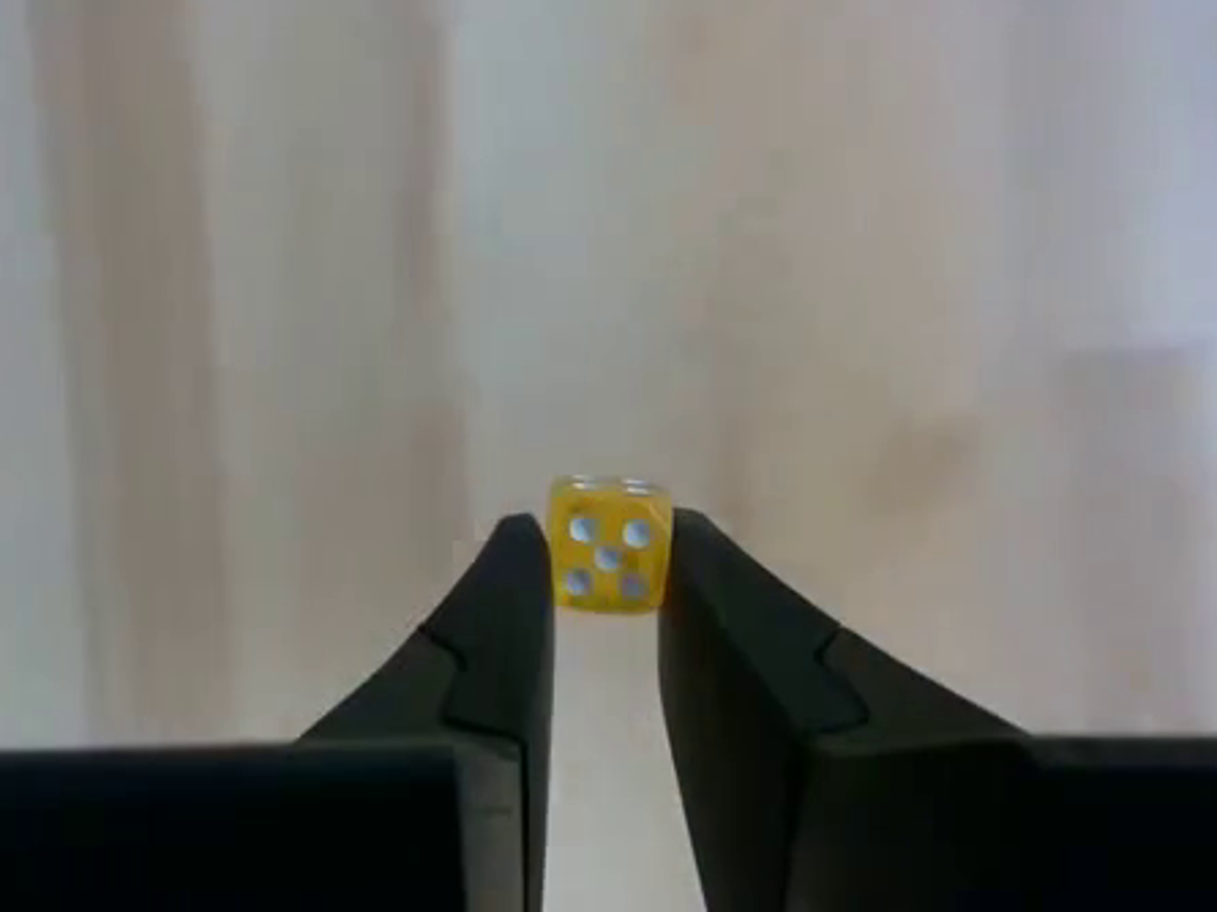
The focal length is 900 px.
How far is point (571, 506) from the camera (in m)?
0.102
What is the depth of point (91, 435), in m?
0.152
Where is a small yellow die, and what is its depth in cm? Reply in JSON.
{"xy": [609, 544], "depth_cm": 10.1}
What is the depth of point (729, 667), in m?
0.073
